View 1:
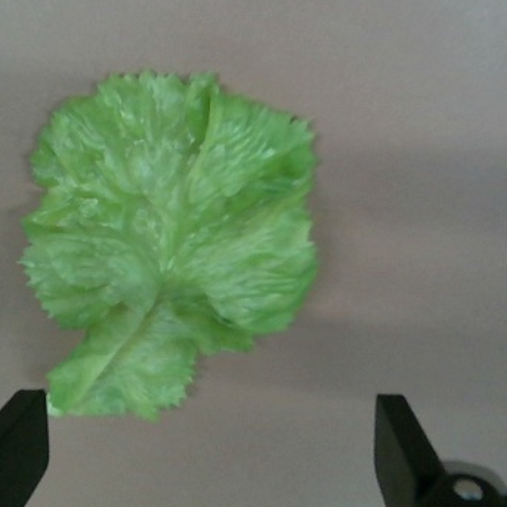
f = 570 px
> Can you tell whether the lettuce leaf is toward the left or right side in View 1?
Left.
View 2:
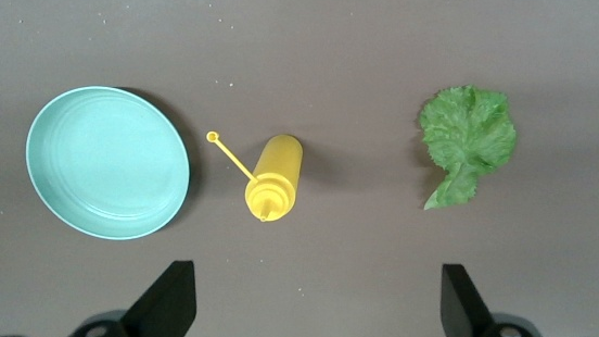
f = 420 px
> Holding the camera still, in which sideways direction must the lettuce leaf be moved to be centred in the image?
Left.
